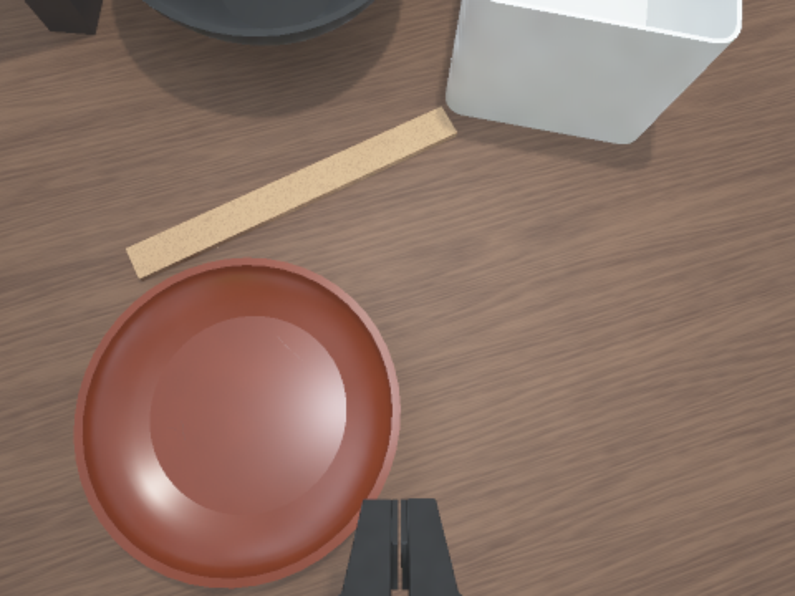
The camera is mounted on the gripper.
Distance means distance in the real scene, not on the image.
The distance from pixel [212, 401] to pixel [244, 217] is 9.4 centimetres.
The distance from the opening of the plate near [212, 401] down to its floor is 1.7 centimetres.
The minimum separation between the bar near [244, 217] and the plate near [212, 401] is 1.6 centimetres.
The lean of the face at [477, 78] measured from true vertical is 0°.
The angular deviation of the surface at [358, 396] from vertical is 68°.
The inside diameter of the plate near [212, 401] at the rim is 13.7 centimetres.
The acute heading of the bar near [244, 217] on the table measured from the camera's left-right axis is 28°.
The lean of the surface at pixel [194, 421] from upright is 90°.
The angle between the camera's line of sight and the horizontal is 77°.
